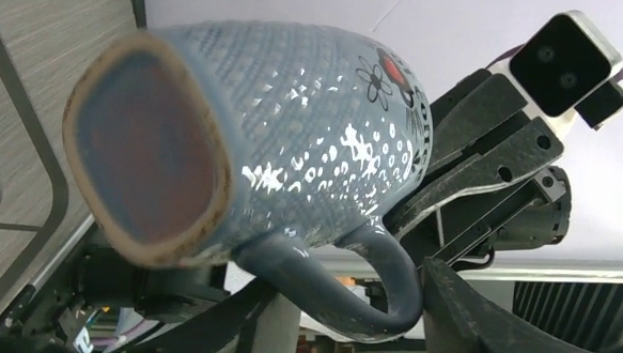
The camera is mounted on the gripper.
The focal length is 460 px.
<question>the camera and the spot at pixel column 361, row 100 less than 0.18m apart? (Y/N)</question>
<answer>Y</answer>
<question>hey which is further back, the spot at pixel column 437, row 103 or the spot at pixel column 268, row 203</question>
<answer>spot at pixel column 437, row 103</answer>
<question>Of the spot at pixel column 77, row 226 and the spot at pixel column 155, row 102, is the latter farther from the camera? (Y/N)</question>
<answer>N</answer>
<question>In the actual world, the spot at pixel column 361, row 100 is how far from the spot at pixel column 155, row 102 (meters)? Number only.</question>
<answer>0.048</answer>
